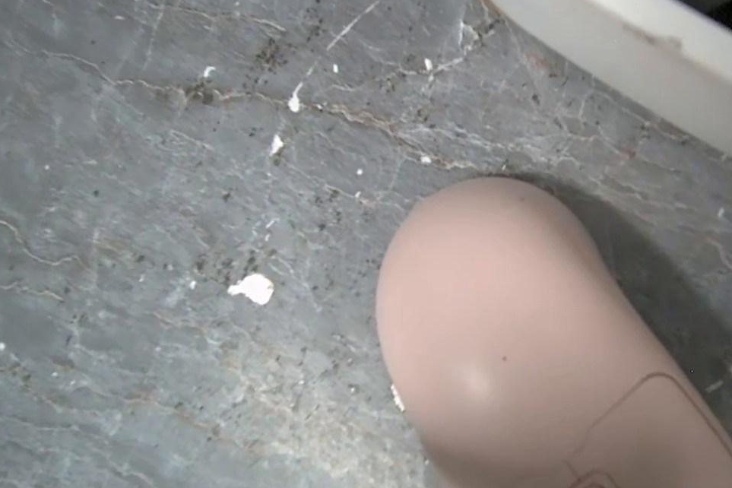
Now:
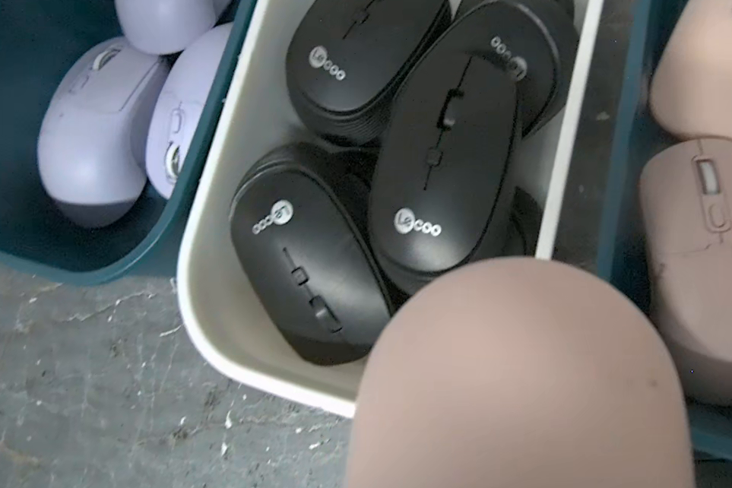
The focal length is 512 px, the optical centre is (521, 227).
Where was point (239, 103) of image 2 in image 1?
out of view
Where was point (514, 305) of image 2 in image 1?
moved
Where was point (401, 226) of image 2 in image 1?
out of view
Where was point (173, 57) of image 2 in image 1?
out of view
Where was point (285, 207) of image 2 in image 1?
out of view
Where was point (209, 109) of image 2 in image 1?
out of view
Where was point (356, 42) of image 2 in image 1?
out of view
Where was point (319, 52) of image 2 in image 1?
out of view
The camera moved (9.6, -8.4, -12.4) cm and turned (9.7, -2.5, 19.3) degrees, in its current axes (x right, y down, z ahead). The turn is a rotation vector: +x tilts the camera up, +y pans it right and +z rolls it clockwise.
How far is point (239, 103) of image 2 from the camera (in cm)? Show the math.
In image 1: out of view, so can't triangulate
Depth ≈ 23.7 cm
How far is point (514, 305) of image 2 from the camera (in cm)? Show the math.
In image 1: it moved, so can't triangulate
Depth ≈ 8.7 cm
